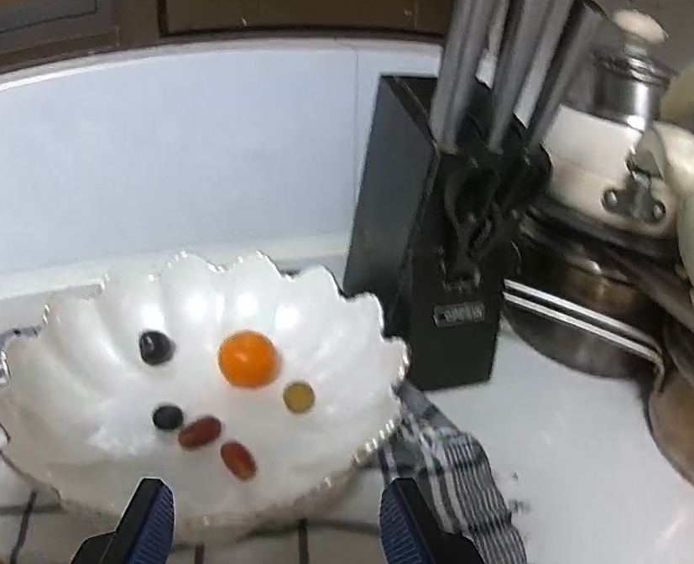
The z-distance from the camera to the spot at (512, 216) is 33.7 centimetres.
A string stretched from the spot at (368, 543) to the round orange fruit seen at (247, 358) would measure 16.4 centimetres.
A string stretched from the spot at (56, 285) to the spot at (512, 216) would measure 41.0 centimetres.
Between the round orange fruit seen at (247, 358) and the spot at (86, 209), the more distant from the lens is the spot at (86, 209).
